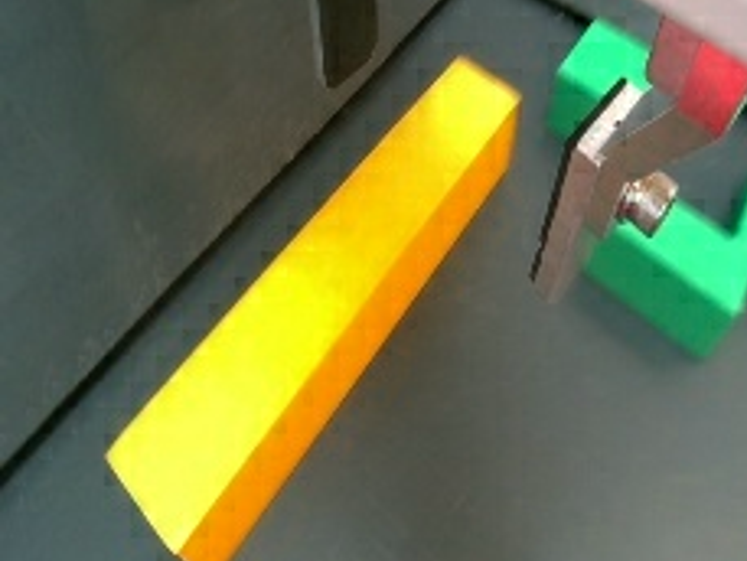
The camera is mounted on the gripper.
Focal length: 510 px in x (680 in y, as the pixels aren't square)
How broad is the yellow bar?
I'd put it at 5.2 cm.
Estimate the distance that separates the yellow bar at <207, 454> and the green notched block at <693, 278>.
Just about 19.0 cm.
